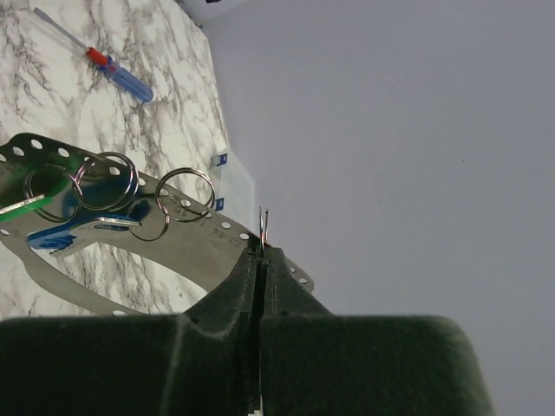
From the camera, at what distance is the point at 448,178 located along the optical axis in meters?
0.689

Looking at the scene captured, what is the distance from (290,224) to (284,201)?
5.5 cm

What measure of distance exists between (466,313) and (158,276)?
0.570m

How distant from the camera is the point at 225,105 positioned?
0.878 m

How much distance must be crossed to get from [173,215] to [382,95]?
707mm

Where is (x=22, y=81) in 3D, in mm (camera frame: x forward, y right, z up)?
(352, -270, 135)

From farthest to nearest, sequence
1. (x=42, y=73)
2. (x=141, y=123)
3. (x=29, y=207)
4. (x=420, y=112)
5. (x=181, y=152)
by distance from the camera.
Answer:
(x=420, y=112)
(x=181, y=152)
(x=141, y=123)
(x=42, y=73)
(x=29, y=207)

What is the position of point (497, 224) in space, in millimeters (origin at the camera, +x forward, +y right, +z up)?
(652, 421, -26)

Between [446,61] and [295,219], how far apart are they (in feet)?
1.539

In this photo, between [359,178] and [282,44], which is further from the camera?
[282,44]

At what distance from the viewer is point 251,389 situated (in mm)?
65

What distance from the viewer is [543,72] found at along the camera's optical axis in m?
0.656

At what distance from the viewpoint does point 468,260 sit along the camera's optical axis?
66.1 centimetres

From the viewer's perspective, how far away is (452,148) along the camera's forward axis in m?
0.694

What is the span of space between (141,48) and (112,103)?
0.558 ft

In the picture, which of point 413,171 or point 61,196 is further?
point 413,171

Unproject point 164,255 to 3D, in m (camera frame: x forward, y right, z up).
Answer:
(0.164, -0.056, -0.022)

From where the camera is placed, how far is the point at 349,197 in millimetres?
750

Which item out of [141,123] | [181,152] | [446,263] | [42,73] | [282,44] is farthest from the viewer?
[282,44]

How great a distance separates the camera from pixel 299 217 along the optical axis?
781 mm

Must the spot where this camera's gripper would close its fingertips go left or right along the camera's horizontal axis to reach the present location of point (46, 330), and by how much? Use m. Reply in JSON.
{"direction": "left", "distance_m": 0.017}

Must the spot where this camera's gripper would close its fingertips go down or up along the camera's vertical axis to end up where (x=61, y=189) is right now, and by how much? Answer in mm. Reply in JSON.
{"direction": "up", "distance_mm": 29}

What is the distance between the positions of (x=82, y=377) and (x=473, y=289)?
0.749 m

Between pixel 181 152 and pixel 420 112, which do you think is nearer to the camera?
pixel 181 152

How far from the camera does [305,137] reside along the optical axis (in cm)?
79.8

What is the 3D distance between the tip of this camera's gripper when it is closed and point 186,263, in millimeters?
43

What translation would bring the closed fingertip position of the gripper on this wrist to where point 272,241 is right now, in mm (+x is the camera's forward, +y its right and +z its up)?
(646, -12, -53)
